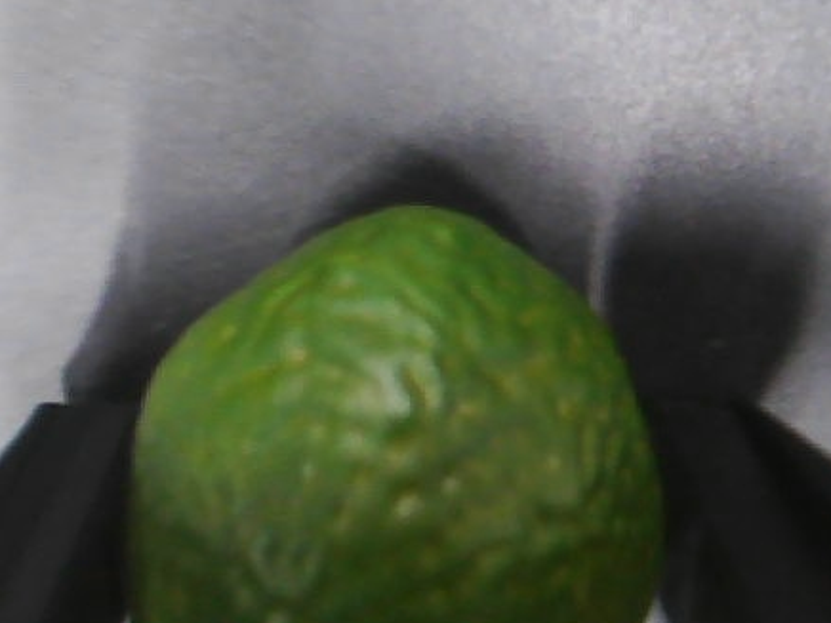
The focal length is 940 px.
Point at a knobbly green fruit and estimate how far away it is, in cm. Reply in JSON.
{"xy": [397, 498], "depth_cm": 8.0}
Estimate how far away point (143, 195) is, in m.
0.114
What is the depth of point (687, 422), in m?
0.104
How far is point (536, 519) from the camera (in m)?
0.082
